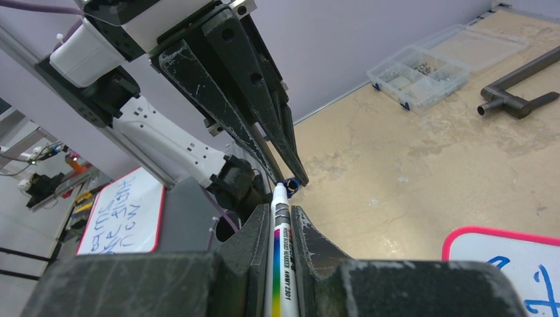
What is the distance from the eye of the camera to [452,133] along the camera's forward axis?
535 millimetres

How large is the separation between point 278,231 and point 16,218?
3026 millimetres

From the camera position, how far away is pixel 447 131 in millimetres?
543

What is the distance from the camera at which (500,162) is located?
1.497 feet

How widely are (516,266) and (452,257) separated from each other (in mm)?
46

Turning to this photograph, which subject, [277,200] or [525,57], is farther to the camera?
[525,57]

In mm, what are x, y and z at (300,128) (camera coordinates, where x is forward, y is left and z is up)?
(765, -39, 91)

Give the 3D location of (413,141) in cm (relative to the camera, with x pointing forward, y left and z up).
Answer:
(56.5, -25.3, 4.1)

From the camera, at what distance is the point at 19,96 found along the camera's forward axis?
0.730 metres

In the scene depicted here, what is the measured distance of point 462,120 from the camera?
0.544m

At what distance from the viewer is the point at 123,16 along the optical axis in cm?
15.1

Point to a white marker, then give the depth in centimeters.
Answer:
(281, 251), 8.6 centimeters

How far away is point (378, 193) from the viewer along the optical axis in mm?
526

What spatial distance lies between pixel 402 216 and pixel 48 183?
1639mm

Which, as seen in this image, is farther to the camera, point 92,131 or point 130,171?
point 130,171

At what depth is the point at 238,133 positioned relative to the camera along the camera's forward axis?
19.7cm

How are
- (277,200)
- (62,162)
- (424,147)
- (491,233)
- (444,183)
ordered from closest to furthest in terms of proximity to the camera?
1. (277,200)
2. (491,233)
3. (444,183)
4. (424,147)
5. (62,162)

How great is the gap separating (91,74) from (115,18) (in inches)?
11.92
